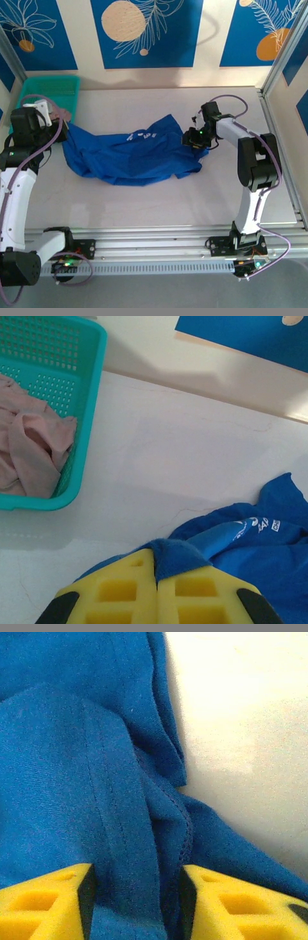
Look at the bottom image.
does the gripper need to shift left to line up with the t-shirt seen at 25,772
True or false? True.
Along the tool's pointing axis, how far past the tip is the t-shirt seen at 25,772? 25 mm ahead.
